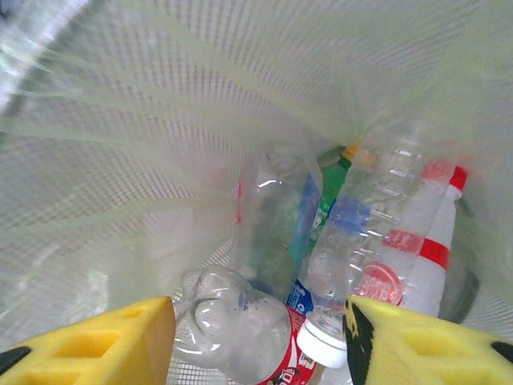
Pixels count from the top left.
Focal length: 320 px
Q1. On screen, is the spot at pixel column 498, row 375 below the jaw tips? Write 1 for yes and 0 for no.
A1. 1

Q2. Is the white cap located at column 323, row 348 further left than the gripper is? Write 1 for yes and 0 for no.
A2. 0

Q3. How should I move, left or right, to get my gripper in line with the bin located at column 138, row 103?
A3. left

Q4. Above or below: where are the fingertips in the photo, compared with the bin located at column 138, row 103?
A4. below

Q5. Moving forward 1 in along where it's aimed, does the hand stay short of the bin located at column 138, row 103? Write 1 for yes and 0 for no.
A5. 1

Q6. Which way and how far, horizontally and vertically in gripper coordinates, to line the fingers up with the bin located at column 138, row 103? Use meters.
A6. 0.045 left / 0.050 up

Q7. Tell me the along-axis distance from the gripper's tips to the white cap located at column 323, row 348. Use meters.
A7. 0.058

